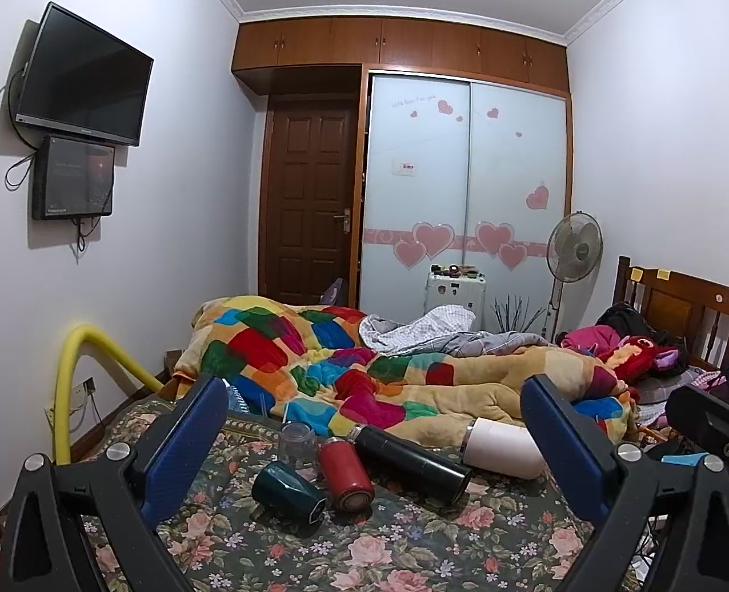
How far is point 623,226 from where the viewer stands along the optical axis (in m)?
1.573

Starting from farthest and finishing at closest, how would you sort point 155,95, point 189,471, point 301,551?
point 155,95, point 301,551, point 189,471

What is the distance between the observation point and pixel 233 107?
7.645ft

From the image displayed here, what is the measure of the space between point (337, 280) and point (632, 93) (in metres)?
2.575

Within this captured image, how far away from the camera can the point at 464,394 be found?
0.894 metres

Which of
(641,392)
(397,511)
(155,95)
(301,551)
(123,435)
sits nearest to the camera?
(301,551)

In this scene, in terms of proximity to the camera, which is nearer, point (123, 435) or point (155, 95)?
point (123, 435)

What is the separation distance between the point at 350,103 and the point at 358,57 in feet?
2.172

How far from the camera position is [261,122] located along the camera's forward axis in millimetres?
2810

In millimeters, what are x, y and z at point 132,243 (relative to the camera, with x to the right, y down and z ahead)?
(-1136, -240, 1430)

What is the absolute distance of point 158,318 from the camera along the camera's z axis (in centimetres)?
171.9

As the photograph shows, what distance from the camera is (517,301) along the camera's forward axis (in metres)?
2.379

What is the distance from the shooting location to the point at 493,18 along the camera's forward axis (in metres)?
1.865

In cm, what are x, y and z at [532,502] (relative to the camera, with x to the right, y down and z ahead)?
(25.8, 32.7, 43.4)

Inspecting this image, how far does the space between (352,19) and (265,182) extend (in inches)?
62.63

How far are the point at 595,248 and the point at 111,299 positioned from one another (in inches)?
102.12

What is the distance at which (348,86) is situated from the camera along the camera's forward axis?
2508 mm

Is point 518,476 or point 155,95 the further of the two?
point 155,95

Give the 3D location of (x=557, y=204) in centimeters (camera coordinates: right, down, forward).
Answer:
(140.8, -65.9, 222.9)

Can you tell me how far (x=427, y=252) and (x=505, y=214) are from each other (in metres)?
0.626

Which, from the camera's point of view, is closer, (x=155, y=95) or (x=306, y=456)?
(x=306, y=456)

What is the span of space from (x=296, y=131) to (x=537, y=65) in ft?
6.882

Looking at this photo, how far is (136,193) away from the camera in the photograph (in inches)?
55.53
